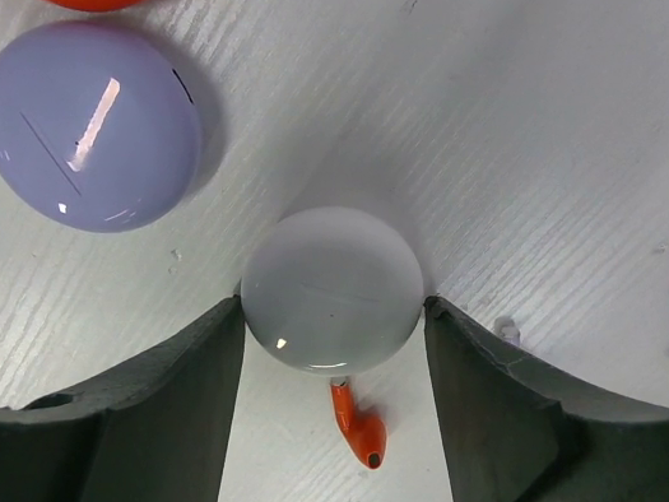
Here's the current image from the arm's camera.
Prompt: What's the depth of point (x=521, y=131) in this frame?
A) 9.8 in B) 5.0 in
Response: B)

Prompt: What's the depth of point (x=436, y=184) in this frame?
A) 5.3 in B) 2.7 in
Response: A)

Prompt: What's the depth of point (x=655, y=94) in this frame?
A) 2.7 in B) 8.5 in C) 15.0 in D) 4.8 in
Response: D)

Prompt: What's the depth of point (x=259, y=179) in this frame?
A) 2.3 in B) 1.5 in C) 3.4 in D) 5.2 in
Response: D)

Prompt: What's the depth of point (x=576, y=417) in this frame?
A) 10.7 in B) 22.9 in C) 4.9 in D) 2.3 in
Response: D)

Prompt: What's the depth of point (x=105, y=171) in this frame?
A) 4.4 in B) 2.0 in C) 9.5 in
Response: A)

